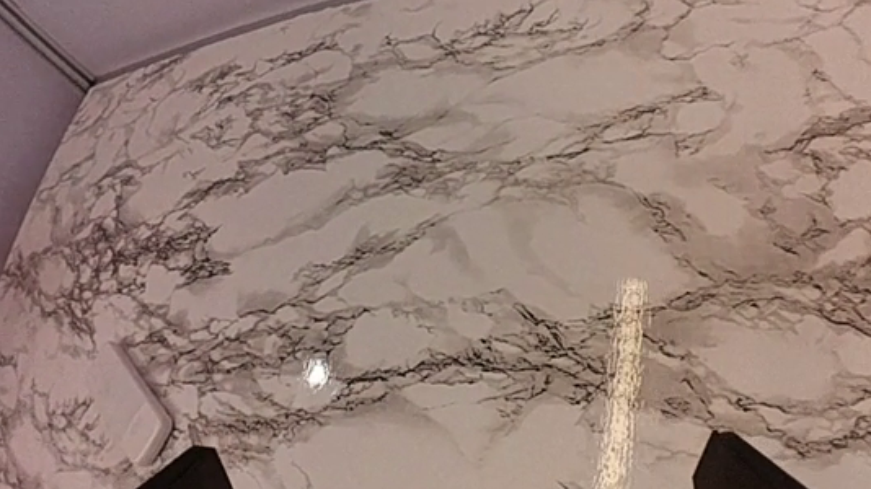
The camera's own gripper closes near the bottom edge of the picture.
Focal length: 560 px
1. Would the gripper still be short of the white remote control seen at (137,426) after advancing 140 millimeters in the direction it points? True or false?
true
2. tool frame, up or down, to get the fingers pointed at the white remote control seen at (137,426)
down
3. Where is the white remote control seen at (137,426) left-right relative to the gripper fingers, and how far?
262 millimeters left
